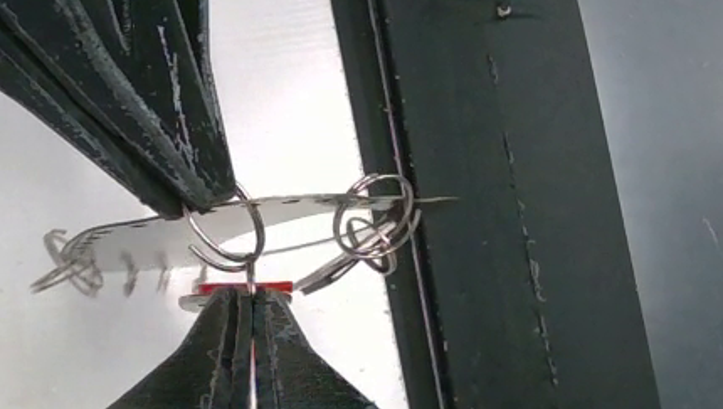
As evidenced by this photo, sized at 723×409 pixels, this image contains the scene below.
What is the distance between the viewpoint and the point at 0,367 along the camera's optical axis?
34.9cm

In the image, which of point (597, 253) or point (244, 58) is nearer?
point (244, 58)

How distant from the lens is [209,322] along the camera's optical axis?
118mm

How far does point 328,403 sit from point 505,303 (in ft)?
1.182

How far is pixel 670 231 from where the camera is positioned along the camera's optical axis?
1.564 feet

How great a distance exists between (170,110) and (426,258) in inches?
12.18

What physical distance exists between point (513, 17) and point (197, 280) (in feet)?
0.825

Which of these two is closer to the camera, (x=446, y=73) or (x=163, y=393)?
(x=163, y=393)

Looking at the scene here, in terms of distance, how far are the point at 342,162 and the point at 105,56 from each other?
30.5 cm

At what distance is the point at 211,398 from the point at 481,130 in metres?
0.379

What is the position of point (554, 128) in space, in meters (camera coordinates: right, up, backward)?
(0.114, 0.046, -0.463)

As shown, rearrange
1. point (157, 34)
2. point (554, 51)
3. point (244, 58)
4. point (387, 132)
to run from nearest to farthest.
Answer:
point (157, 34), point (244, 58), point (387, 132), point (554, 51)

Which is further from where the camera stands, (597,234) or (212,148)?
(597,234)

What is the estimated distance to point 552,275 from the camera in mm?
446

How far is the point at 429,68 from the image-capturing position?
446 mm

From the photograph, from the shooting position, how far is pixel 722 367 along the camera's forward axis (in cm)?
47.1

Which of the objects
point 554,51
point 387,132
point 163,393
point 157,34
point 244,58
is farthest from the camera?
point 554,51

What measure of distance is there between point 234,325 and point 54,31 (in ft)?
0.179

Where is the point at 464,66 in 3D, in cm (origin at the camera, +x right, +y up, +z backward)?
(6.0, 8.3, -45.2)

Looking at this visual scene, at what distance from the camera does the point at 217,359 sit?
100 mm

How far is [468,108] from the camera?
44.9cm

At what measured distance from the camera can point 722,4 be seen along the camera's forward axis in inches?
20.36

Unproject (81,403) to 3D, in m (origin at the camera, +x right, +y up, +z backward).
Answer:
(-0.144, -0.102, -0.358)
